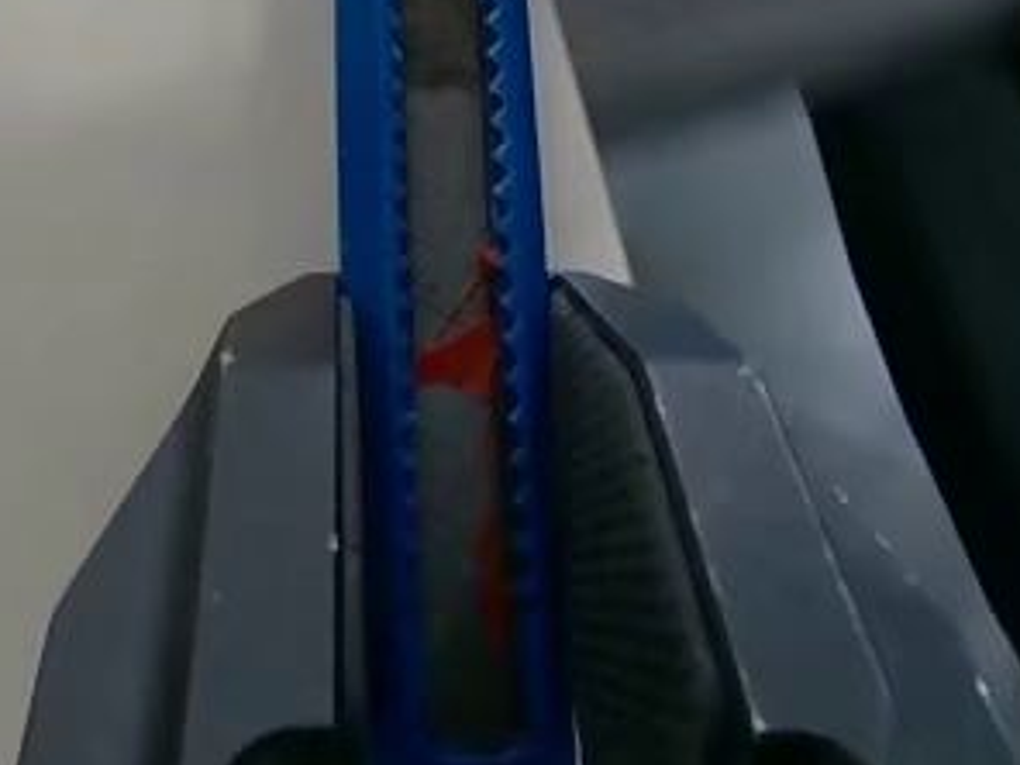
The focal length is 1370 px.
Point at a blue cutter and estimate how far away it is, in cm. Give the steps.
Position in the image: (446, 267)
Opposite edges: (340, 237), (543, 226)
Apparent size = sqrt((543 - 340)**2 + (237 - 226)**2) = 203 px
Physical size ~ 1.5 cm
Depth = focal length * physical size / apparent size = 1370 * 1.5 / 203 = 10.1 cm
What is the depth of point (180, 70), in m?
0.12
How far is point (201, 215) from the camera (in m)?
0.12
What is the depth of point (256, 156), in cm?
12.2
